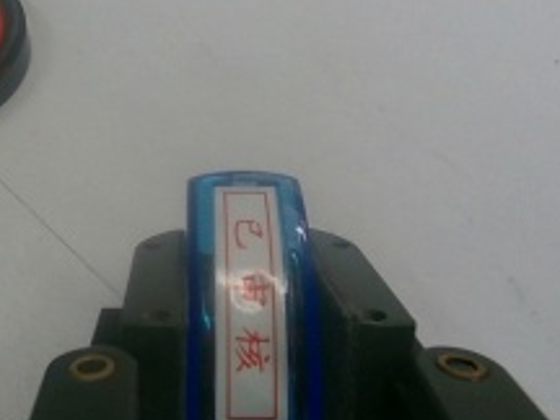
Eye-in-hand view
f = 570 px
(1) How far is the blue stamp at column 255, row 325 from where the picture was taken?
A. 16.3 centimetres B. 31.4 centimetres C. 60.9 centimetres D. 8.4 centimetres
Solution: D
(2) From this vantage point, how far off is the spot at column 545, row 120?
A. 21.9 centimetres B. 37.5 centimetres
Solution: A
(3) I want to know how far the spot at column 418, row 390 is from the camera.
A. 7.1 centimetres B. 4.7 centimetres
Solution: A
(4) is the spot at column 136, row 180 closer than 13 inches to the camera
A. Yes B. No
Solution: A
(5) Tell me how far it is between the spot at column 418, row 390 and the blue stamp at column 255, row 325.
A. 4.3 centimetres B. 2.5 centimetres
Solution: B
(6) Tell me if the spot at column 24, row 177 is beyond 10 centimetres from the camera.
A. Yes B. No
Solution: A
